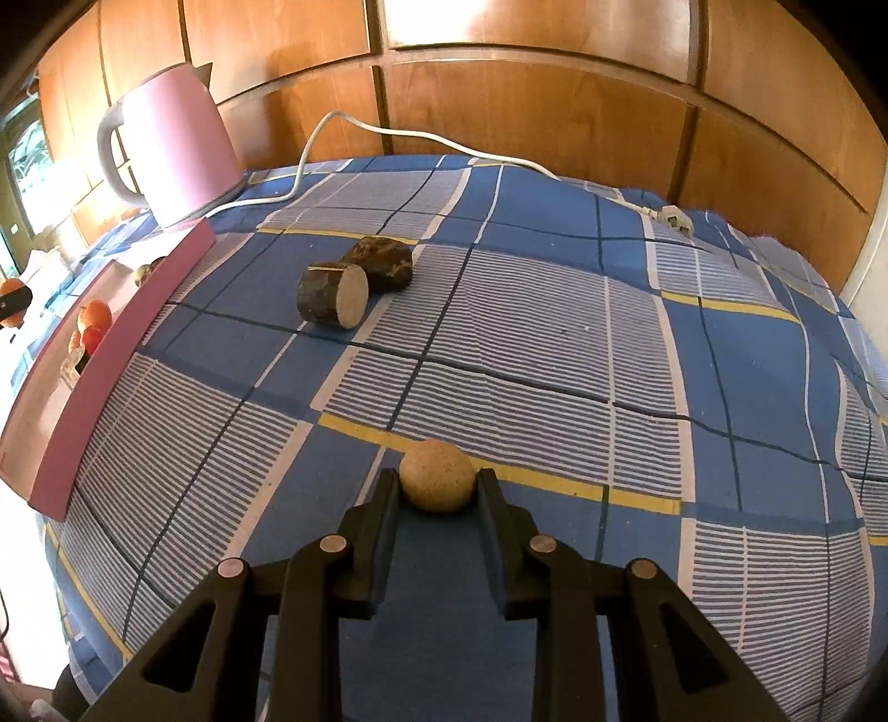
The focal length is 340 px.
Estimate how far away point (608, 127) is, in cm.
27.8
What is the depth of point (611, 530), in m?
0.111
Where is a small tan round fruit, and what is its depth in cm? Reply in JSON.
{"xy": [436, 472], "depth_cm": 10.9}
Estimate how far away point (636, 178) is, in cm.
31.3
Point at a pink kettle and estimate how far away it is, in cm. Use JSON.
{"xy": [186, 166], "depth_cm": 27.7}
